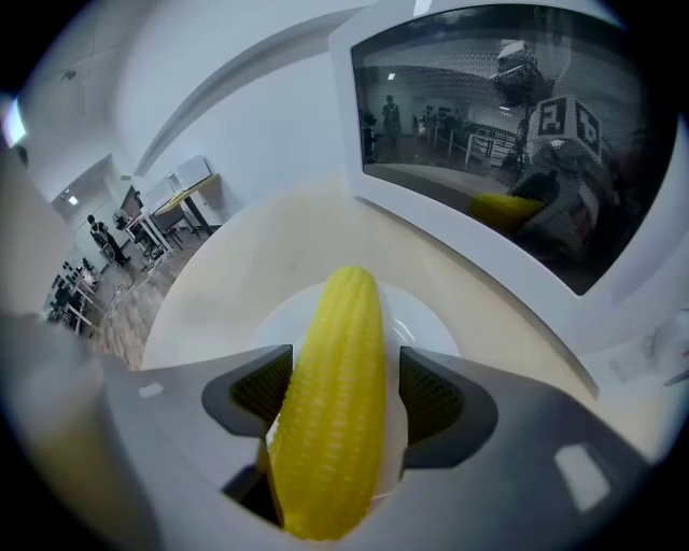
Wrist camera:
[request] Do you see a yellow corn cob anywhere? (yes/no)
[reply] Yes.
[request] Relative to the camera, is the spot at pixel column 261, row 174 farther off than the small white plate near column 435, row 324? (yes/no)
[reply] Yes.
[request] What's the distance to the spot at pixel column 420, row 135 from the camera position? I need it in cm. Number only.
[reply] 11.7
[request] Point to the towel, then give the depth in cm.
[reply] Can't see any towel.
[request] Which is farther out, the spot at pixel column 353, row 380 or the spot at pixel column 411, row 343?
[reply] spot at pixel column 411, row 343
